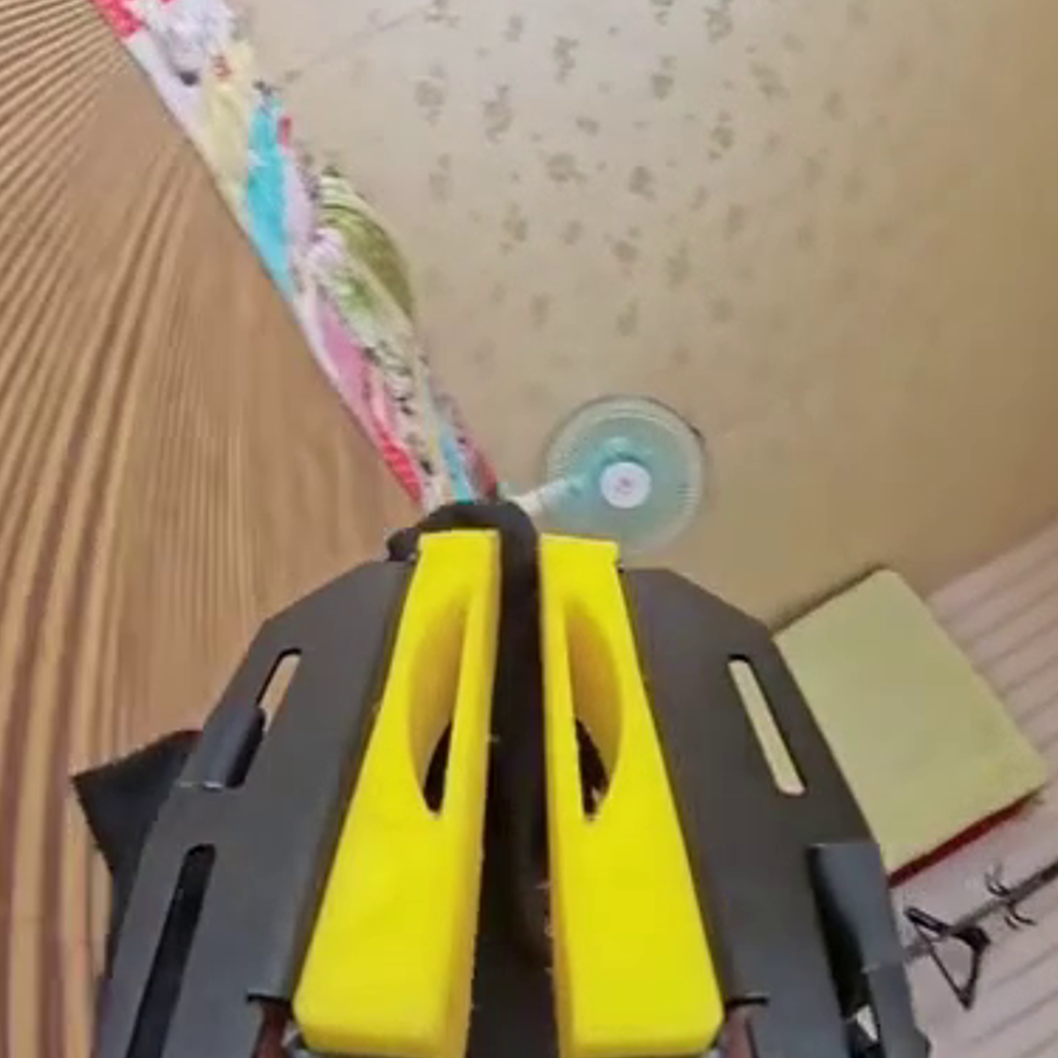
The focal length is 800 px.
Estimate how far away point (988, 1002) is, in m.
2.637
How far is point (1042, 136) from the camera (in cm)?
229.2
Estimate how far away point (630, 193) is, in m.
2.139
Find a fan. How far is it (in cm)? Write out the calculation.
Location: (619, 466)
Edge pixels: (553, 436), (693, 521)
Span in pixels = sqrt((693 - 553)**2 + (521 - 436)**2) = 164 px
True span ~ 47.5 cm
Depth = focal length * true span / span in pixels = 800 * 47.5 / 164 = 231.7 cm
